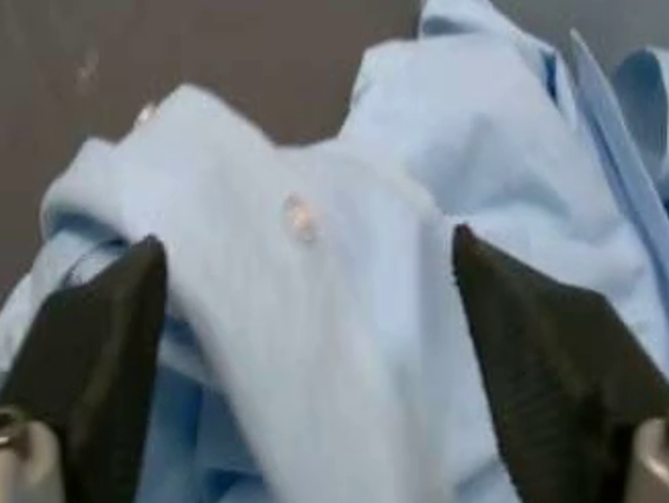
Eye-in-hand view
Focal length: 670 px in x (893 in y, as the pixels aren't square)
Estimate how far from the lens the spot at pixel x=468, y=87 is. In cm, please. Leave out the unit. 40
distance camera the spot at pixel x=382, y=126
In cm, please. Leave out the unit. 37
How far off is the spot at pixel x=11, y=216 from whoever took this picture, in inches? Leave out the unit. 13
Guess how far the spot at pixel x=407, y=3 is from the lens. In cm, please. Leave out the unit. 61
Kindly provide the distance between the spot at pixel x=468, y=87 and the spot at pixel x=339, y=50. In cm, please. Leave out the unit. 15
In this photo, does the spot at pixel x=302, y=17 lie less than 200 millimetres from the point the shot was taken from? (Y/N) N
